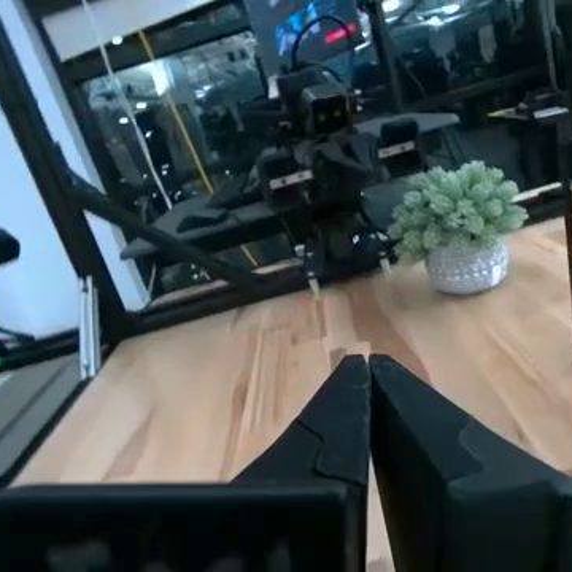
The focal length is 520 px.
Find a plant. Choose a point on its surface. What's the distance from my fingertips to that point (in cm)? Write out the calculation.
Where the fingertips would meet: at (375, 374), depth ≈ 10.9 cm
Plant: at (458, 208), depth ≈ 53.5 cm
Ahead = object depth − fingertip depth = 53.5 − 10.9 = 42.6 cm
Right of the fingertips ≈ 12.7 cm
Down from the fingertips ≈ -9.9 cm
Straight-line distance = √(ahead² + right² + down²) = √(42.6² + 12.7² + (-9.9)²) = 45.5 cm
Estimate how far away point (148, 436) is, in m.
0.492
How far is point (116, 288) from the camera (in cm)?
76.6
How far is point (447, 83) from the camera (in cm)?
362.3
